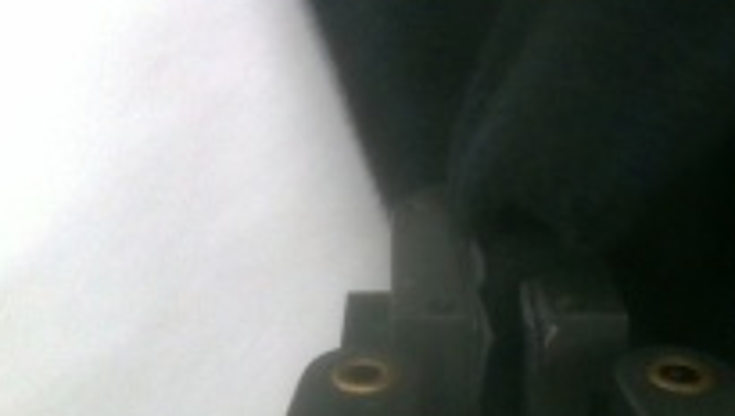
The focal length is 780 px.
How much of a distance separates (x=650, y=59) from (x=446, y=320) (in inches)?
1.43

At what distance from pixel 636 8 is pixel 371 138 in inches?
2.34

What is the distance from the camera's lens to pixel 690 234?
108mm

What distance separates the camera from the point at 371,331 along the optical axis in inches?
3.41

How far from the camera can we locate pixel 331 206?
0.133 meters

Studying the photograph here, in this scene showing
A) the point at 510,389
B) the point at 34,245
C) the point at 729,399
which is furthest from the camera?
the point at 34,245

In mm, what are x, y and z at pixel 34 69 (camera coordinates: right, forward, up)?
(-65, 156, 27)

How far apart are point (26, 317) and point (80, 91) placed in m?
0.046

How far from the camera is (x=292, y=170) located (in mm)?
142

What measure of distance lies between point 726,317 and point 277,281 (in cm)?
7.3

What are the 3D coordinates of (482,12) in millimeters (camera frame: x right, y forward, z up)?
(17, 114, 29)

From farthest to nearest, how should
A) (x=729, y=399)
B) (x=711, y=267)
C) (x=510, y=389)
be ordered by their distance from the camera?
1. (x=711, y=267)
2. (x=510, y=389)
3. (x=729, y=399)

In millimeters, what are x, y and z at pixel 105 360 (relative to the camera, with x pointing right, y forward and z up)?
(-43, 130, -25)

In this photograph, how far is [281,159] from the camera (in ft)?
0.478

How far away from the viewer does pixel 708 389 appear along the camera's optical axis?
6.9 centimetres

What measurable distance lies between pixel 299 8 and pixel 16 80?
0.189ft

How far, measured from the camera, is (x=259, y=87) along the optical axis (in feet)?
0.508

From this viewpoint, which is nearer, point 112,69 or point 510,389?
point 510,389

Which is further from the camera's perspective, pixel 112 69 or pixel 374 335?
pixel 112 69

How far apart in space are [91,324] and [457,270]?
0.072 m

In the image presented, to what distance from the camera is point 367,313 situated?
8.9 centimetres

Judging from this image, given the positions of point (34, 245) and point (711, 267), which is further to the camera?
point (34, 245)

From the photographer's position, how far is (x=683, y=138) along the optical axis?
86 millimetres
